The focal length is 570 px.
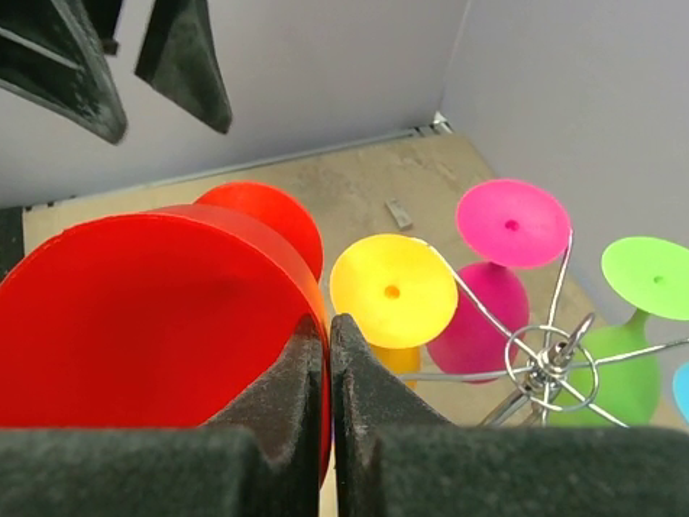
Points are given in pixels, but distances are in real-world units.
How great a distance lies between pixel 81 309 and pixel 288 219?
142mm

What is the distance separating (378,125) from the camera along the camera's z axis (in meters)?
1.01

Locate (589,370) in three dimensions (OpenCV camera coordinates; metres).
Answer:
(0.151, 0.069, 0.350)

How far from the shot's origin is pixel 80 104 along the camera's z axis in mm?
256

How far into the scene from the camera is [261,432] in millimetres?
76

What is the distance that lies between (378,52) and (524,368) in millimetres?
678

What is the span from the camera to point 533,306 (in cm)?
76.9

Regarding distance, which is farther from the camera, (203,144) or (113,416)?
(203,144)

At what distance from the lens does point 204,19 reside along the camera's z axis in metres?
0.33

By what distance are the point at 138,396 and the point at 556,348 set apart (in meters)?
0.24

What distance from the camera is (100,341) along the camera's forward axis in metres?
0.15

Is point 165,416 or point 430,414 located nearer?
point 430,414

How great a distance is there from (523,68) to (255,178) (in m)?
0.42

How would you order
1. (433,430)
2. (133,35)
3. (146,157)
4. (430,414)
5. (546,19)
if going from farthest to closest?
(146,157) → (546,19) → (133,35) → (430,414) → (433,430)

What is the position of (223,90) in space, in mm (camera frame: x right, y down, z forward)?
(-70, -98, 330)

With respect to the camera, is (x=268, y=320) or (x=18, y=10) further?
(x=18, y=10)

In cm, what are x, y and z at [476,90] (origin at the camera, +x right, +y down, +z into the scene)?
(21.5, -27.3, 92.7)

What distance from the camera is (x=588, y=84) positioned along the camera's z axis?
71.7 centimetres

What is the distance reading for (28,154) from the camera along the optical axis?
76.9cm

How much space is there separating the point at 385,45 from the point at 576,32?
0.29m

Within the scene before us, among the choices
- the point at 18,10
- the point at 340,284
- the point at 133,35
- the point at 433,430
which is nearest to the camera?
the point at 433,430

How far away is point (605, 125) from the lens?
2.322ft

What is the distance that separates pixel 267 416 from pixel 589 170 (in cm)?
75.6
